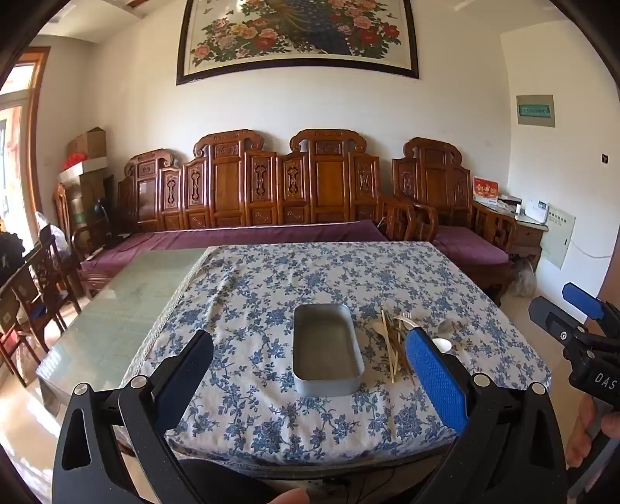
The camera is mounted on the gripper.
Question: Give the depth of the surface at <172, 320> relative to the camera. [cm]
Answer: 54.6cm

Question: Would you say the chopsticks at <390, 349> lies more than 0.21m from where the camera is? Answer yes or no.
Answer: yes

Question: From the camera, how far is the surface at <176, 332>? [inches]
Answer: 20.0in

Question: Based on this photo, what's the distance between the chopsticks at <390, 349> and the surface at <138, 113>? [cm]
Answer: 227.9cm

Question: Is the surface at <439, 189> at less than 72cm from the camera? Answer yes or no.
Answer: no

